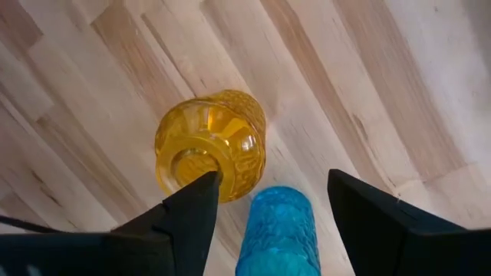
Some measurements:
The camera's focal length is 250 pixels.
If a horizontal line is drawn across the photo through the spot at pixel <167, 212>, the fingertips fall above it.
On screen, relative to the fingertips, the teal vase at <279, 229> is lower.
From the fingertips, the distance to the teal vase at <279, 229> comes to 9.5 cm.
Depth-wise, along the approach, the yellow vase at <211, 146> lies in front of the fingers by 2.5 cm.
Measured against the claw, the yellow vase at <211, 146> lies left.
